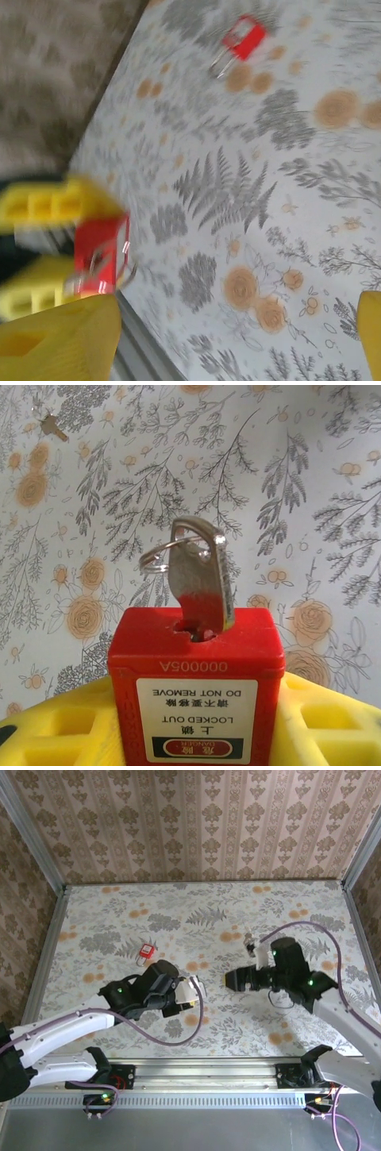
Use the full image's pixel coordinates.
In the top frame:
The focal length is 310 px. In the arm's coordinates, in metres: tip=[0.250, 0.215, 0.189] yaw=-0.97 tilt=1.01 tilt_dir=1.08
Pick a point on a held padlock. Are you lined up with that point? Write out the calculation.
Held padlock: pixel (101, 254)
Spot straight below the gripper: (380, 315)
Offset right in the image ≈ -0.093 m
Offset up in the image ≈ 0.031 m
Image right, in the arm's axes = (cos(yaw), sin(yaw)) = (cos(-0.97), sin(-0.97)) = (0.565, -0.825)
Image up, in the arm's axes = (-sin(yaw), cos(yaw)) = (0.825, 0.565)
Move = offset right * image right + offset up * image up = -0.093 * (0.565, -0.825) + 0.031 * (0.825, 0.565) = (-0.027, 0.094) m
Goal = tip + move = (0.250, 0.215) + (-0.027, 0.094) = (0.223, 0.309) m
Distance to move = sqrt((-0.027)^2 + 0.094^2) = 0.098 m
Lined up (within 0.02 m)? 0.098 >= 0.02, so no
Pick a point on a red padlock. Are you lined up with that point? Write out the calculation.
Red padlock: pixel (244, 36)
Spot straight below the gripper: (380, 315)
Offset right in the image ≈ -0.086 m
Offset up in the image ≈ 0.315 m
Image right, in the arm's axes = (cos(yaw), sin(yaw)) = (cos(-0.97), sin(-0.97)) = (0.565, -0.825)
Image up, in the arm's axes = (-sin(yaw), cos(yaw)) = (0.825, 0.565)
Move = offset right * image right + offset up * image up = -0.086 * (0.565, -0.825) + 0.315 * (0.825, 0.565) = (0.211, 0.249) m
Goal = tip + move = (0.250, 0.215) + (0.211, 0.249) = (0.461, 0.464) m
Distance to move = sqrt(0.211^2 + 0.249^2) = 0.326 m
Lined up (within 0.02 m)? 0.326 >= 0.02, so no
